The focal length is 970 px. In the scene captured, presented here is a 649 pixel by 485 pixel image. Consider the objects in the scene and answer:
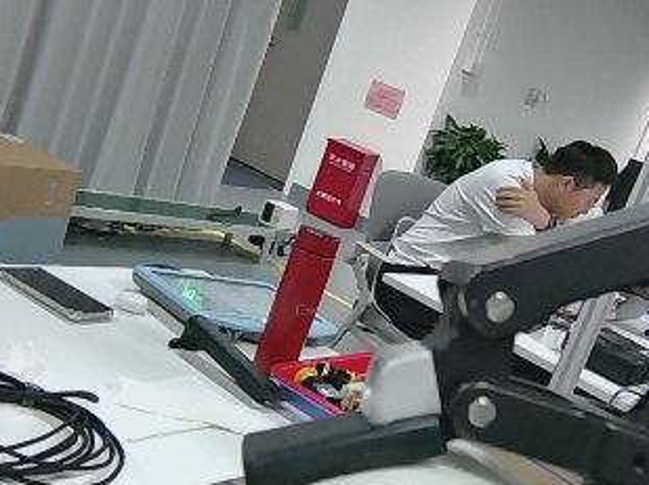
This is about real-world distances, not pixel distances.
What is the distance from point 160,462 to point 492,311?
0.925 meters

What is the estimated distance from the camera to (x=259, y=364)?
1381 mm

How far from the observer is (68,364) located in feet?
3.974

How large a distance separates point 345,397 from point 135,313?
0.351 meters

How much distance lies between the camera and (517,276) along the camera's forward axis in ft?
0.572

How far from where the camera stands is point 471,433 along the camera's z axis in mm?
174

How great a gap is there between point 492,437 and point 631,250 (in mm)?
43

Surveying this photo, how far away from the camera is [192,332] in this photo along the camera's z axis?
55.10 inches

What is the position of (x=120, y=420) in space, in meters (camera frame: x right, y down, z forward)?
(-0.229, 0.202, 1.110)

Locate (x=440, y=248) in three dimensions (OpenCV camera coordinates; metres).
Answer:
(0.367, 0.020, 3.079)

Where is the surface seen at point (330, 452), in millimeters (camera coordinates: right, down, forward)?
(1, 37, 171)

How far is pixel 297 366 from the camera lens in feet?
4.513

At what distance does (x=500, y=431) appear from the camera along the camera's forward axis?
0.572ft

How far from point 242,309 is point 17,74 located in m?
2.769

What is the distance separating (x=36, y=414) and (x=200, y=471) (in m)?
0.183

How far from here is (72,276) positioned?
5.003ft

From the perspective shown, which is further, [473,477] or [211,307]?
[211,307]

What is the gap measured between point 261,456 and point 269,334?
1230 millimetres

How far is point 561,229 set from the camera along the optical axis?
18.9cm
